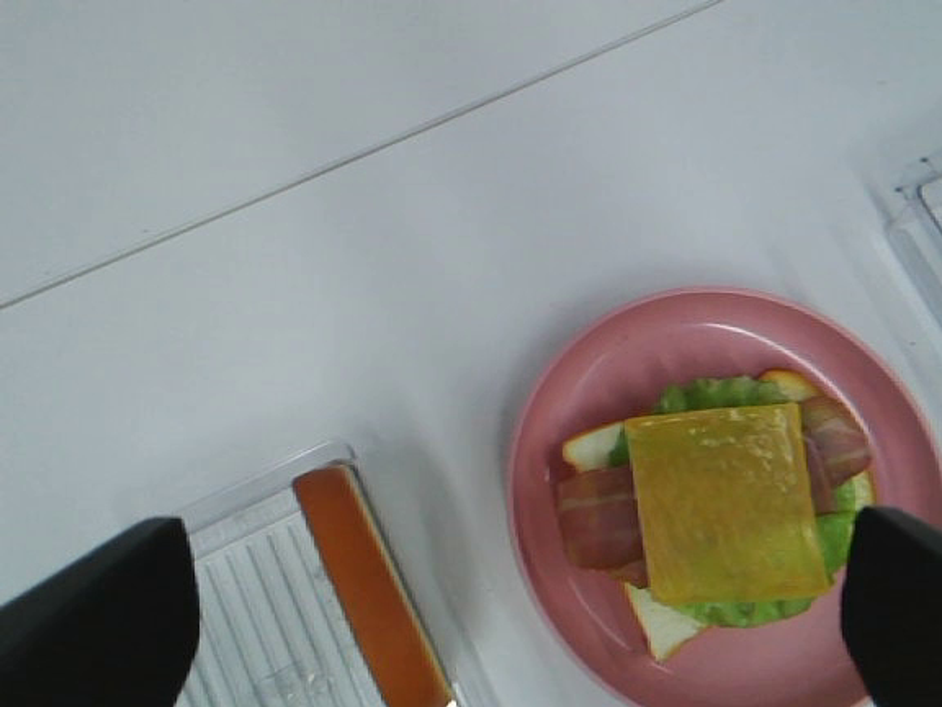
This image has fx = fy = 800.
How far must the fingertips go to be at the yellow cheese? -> About 27.3 centimeters.
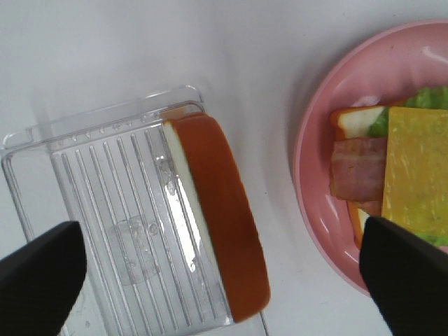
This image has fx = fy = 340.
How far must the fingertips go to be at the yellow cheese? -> About 18.1 centimeters.
